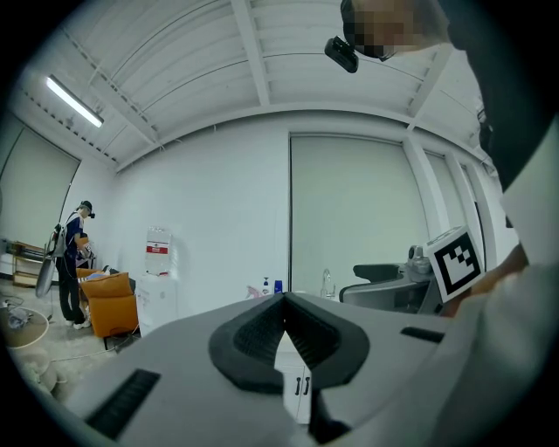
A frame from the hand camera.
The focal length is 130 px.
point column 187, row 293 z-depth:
0.94 m
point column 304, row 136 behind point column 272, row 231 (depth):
0.38 m
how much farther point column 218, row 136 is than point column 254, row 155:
0.18 m
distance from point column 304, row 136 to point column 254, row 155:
0.66 m
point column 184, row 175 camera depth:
1.30 m
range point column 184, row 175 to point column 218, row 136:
0.65 m
